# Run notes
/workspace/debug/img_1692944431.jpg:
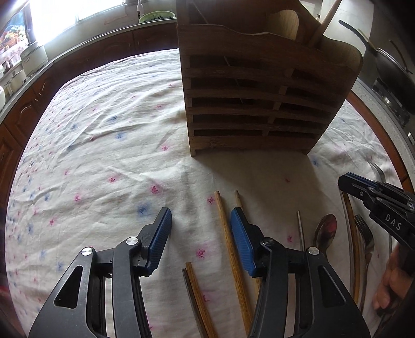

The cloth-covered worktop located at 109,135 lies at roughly 170 millimetres from the camera.
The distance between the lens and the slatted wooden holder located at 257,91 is 96 millimetres.
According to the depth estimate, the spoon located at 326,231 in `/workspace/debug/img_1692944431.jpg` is 97 millimetres from the camera.
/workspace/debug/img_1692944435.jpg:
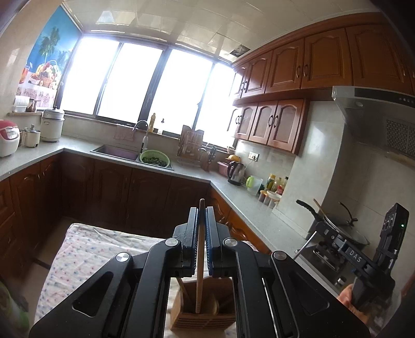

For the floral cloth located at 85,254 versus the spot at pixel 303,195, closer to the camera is the floral cloth located at 85,254.
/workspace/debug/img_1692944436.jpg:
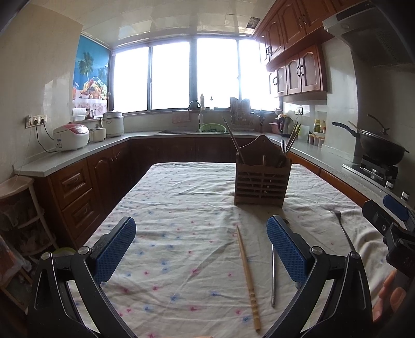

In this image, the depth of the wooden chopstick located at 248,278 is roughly 204 millimetres.
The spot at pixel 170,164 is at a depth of 764 millimetres.
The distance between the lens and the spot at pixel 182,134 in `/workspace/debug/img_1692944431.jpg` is 168 millimetres.
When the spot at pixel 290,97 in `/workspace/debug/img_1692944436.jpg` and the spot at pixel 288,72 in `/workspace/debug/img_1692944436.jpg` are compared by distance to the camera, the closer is the spot at pixel 288,72 in `/workspace/debug/img_1692944436.jpg`.
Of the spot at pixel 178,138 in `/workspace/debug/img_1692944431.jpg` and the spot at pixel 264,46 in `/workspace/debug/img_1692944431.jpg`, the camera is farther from the spot at pixel 178,138 in `/workspace/debug/img_1692944431.jpg`.
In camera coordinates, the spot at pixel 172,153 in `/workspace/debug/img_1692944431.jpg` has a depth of 156 millimetres.
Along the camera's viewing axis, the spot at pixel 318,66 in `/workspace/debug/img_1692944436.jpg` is 779 millimetres out.
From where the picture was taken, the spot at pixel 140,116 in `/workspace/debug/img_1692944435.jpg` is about 1836 millimetres away.
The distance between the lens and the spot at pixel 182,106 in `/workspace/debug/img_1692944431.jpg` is 194 millimetres.
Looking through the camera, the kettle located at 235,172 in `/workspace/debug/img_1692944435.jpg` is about 1615 millimetres away.
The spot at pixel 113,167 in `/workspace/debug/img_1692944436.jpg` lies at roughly 1308 millimetres from the camera.
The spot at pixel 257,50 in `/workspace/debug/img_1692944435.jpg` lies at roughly 1263 millimetres from the camera.
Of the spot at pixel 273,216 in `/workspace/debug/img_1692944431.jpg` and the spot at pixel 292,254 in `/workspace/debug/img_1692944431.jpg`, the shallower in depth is the spot at pixel 292,254 in `/workspace/debug/img_1692944431.jpg`.
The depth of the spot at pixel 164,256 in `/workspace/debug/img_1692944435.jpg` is 64 millimetres.
